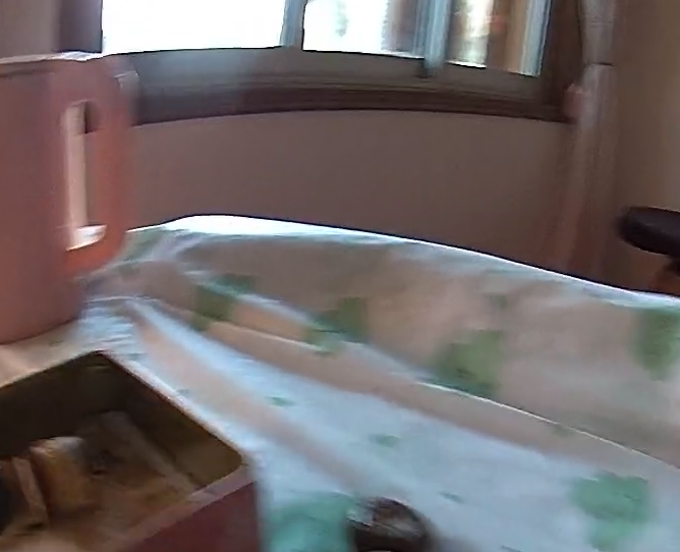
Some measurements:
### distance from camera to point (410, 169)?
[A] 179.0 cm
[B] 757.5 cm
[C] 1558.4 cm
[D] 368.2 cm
A

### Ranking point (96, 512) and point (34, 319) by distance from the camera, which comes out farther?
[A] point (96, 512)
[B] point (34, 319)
B

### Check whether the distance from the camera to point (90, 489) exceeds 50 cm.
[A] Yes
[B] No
B

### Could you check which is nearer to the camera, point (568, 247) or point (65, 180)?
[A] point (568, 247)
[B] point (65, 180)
B

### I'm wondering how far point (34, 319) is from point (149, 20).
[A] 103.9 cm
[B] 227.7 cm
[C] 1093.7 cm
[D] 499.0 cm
A

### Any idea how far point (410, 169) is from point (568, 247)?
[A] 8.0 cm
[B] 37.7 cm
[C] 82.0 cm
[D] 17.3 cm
C

